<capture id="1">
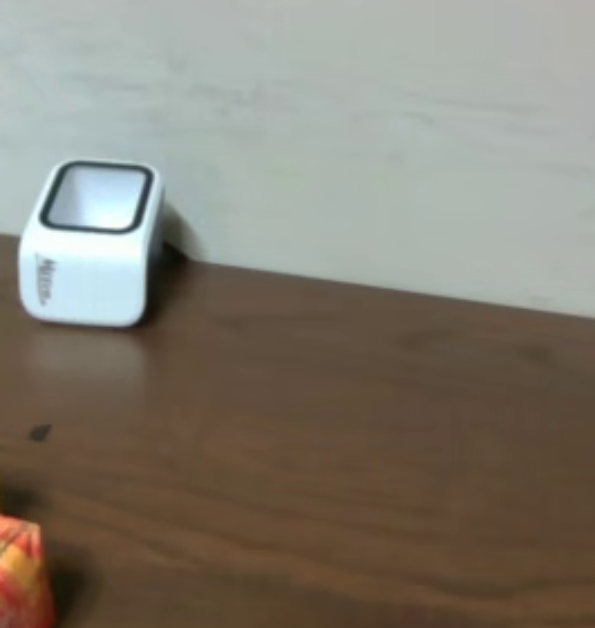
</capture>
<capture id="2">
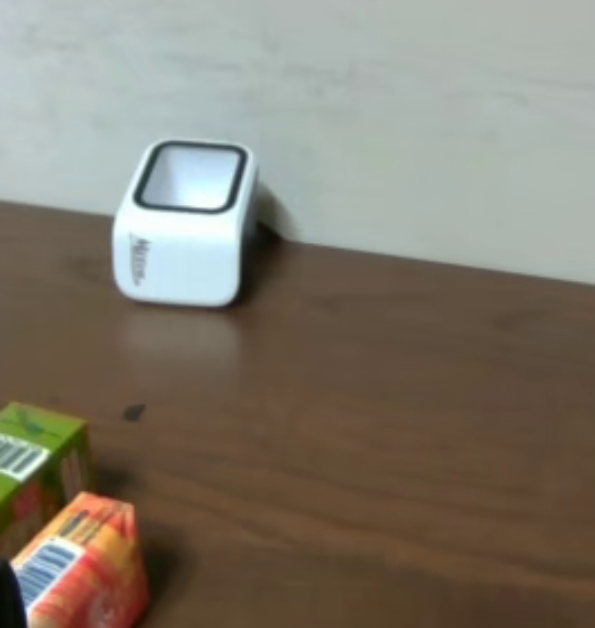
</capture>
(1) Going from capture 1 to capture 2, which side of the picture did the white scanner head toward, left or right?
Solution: right
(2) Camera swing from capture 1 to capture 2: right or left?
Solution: left
